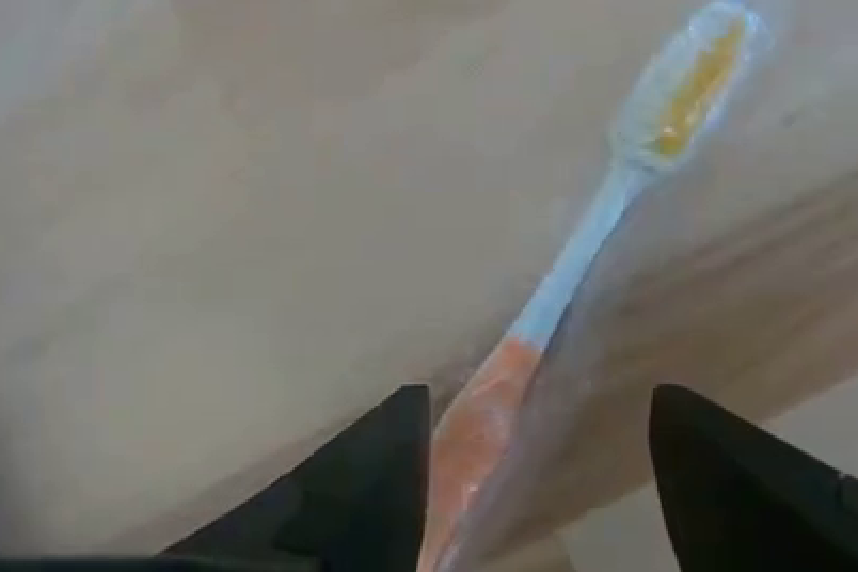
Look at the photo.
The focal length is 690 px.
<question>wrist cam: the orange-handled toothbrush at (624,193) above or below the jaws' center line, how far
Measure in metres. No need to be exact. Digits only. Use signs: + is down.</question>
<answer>-0.03</answer>
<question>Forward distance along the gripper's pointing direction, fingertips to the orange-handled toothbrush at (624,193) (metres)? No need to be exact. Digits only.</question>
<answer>0.02</answer>
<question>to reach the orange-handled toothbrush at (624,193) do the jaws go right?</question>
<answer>yes</answer>
